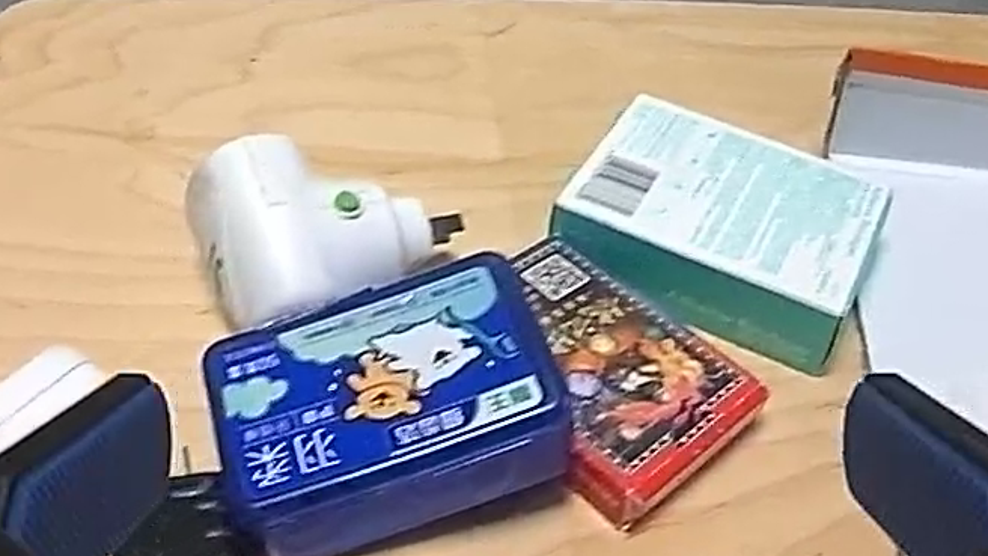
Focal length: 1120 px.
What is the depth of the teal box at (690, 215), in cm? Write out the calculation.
Actual size ≈ 8.5 cm
Edges: (578, 171), (861, 284)
Size in pixels = sqrt((861 - 578)^2 + (284 - 171)^2) = 305 px
Depth = focal length * actual size / size in pixels = 1120 * 8.5 / 305 = 31.2 cm
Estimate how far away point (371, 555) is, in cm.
24.5
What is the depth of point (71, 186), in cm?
33.5
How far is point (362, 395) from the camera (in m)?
0.238
